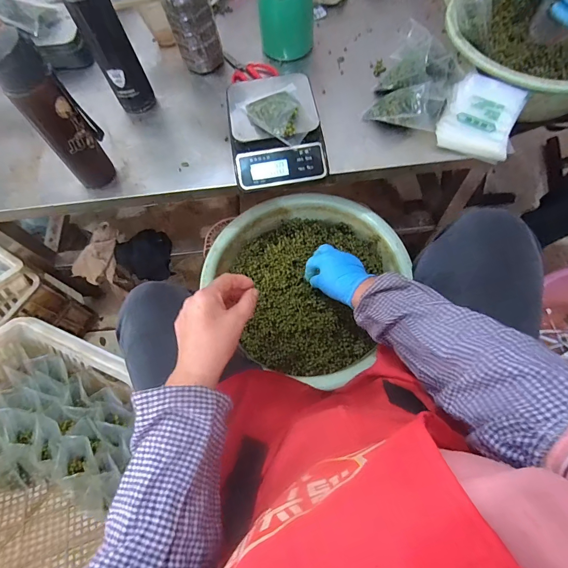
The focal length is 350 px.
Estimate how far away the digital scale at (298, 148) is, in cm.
59.7
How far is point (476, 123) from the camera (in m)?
0.58
